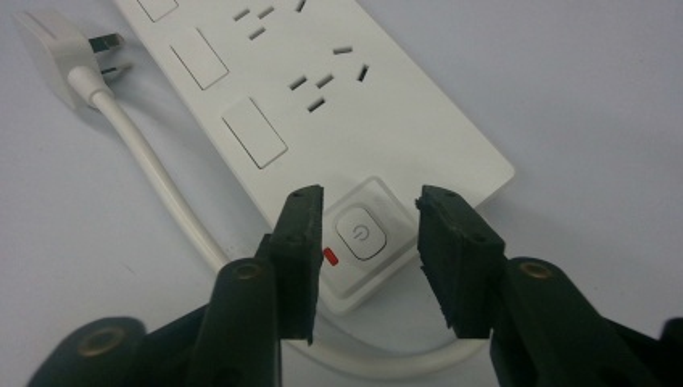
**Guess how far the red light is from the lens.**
Roughly 4.9 inches

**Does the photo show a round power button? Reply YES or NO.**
YES

